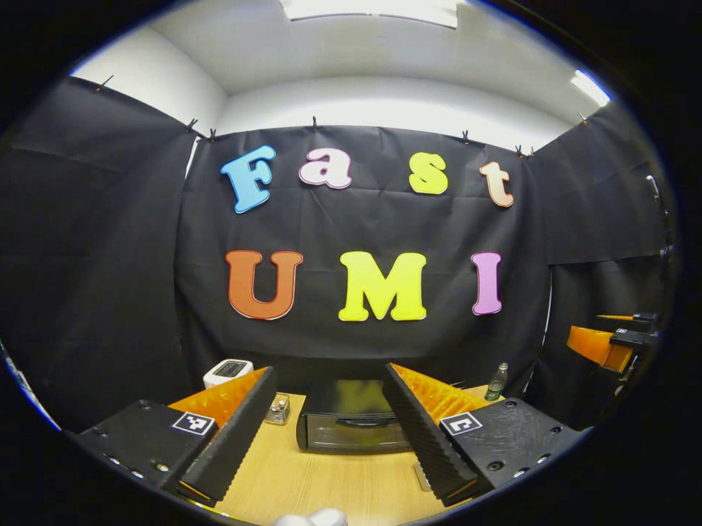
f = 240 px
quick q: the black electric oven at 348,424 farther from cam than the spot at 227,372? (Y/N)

N.

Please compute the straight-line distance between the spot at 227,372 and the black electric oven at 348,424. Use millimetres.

412 mm.

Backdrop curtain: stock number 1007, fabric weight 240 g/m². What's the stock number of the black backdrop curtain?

The backdrop curtain's stock number is 1007.

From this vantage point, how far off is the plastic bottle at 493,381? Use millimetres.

517 mm.

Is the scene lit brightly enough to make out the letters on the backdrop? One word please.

Yes

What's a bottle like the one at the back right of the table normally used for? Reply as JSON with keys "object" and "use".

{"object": "bottle", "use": "holding liquids such as drinks"}

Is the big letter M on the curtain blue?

No, the M is bright yellow.

